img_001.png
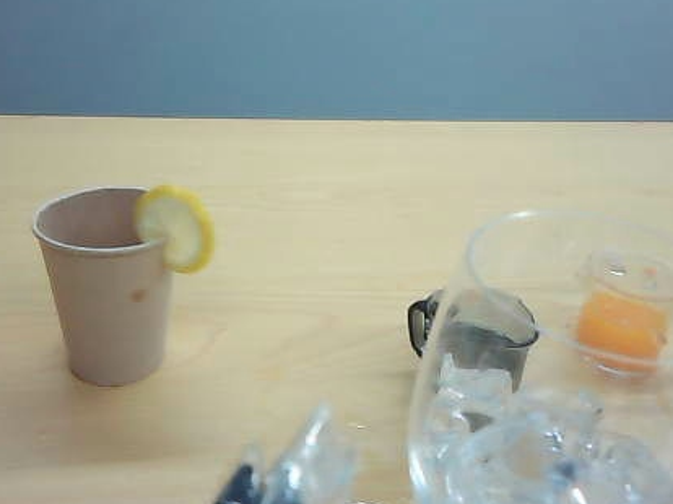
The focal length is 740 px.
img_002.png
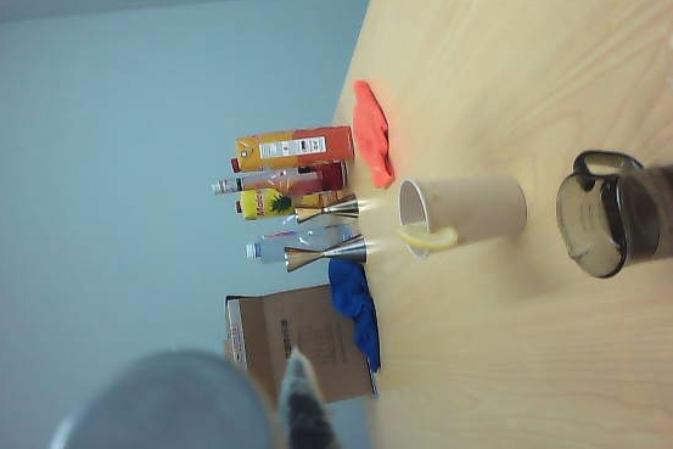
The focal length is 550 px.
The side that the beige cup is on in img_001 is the left.
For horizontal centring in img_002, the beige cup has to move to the left.
